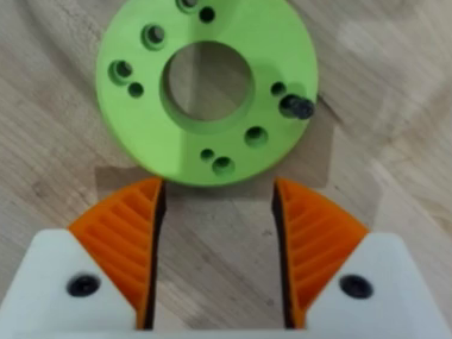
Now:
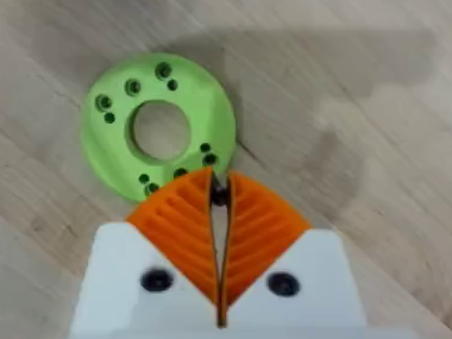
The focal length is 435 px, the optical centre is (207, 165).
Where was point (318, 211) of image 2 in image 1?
[410, 193]
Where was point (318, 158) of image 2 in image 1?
[423, 125]
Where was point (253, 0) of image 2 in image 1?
out of view
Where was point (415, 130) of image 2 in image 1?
out of view
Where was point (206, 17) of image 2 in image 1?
out of view
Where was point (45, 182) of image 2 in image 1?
[51, 136]
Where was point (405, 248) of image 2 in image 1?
out of view
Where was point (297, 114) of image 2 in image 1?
[407, 63]
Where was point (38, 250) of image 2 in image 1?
[42, 220]
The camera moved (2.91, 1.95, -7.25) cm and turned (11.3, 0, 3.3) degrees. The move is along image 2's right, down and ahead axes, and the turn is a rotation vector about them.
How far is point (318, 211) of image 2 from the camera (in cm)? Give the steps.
Match in image 1: (410, 193)
Lens distortion: small
With the camera's turn undone = (410, 193) rotated by (-11.3, 0, -3.3) degrees = (420, 269)
Shift in x = 420 - 318 = 102 px
Pixels from centre = 420 - 207 = 213 px
Depth = (focal length * move right - pixels from centre * move ahead) / shift = (435 * 2.91 - 213 * (-7.25)) / 102 = (1265.85 - (-1544.25)) / 102 = 2810.1 / 102 = 27.6 cm
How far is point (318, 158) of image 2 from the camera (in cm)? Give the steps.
Match in image 1: (423, 125)
Lens distortion: small
With the camera's turn undone = (423, 125) rotated by (-11.3, 0, -3.3) degrees = (423, 199)
Shift in x = 423 - 318 = 105 px
Pixels from centre = 423 - 207 = 216 px
Depth = (focal length * move right - pixels from centre * move ahead) / shift = (435 * 2.91 - 216 * (-7.25)) / 105 = (1265.85 - (-1566)) / 105 = 2831.85 / 105 = 27.0 cm
